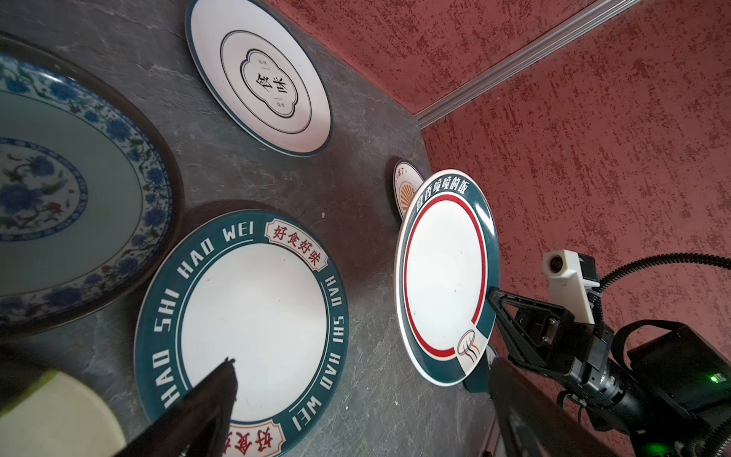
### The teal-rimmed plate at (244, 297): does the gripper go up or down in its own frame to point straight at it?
The gripper should go down.

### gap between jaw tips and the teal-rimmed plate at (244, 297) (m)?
It measures 0.156m.

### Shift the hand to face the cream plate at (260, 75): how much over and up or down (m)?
You'd go 0.114m left and 0.101m up.

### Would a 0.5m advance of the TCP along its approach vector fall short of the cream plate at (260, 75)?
no

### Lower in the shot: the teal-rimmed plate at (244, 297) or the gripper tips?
The gripper tips are lower in the shot.

